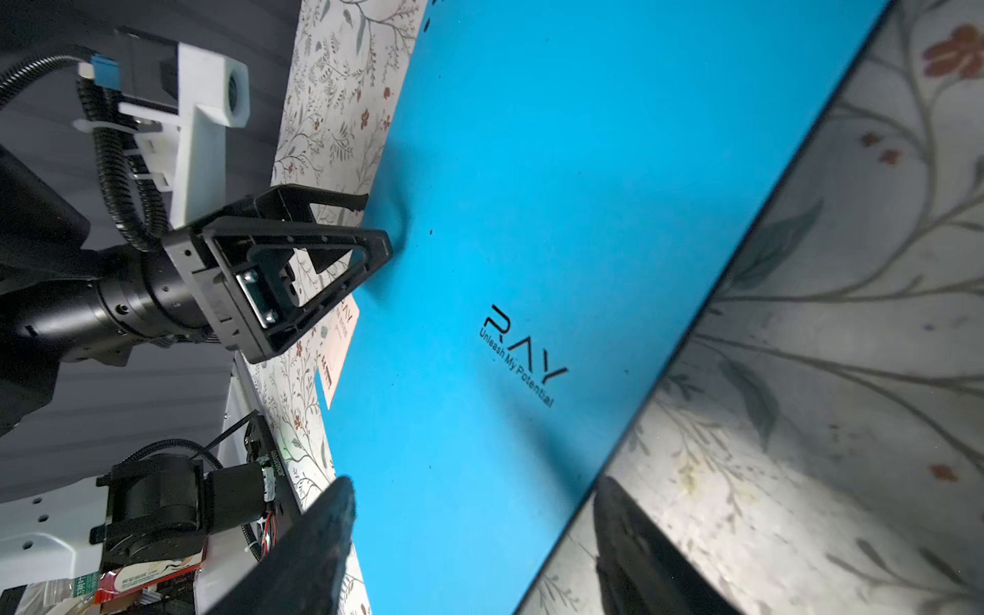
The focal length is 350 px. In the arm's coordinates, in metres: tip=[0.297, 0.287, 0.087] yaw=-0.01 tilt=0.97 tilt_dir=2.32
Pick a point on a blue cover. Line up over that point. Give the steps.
Blue cover: pixel (596, 135)
Going straight down, the gripper lands at: (539, 470)
Offset right in the image: about 0.029 m
Offset up in the image: about 0.103 m
Image right, in the arm's axes = (cos(yaw), sin(yaw)) = (cos(-0.01), sin(-0.01)) = (1.000, -0.010)
Image up, in the arm's axes = (-sin(yaw), cos(yaw)) = (0.010, 1.000)
Move = offset right * image right + offset up * image up = 0.029 * (1.000, -0.010) + 0.103 * (0.010, 1.000) = (0.030, 0.103) m
New position = tip + move = (0.297, 0.287) + (0.030, 0.103) = (0.327, 0.390) m
Distance to move = sqrt(0.030^2 + 0.103^2) = 0.107 m
Lined up before the move (within 0.02 m)? 0.107 >= 0.02, so no
